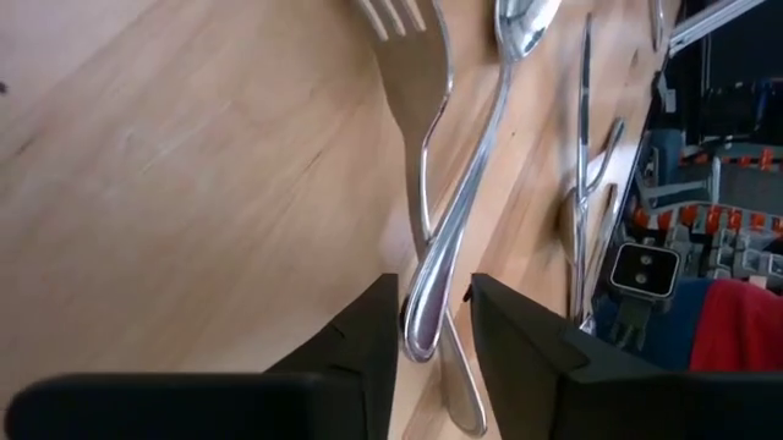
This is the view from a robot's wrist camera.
- Find which of the fork located at 409,26 and the spoon located at 512,20 is closer to the robot's fingertips.
- the fork
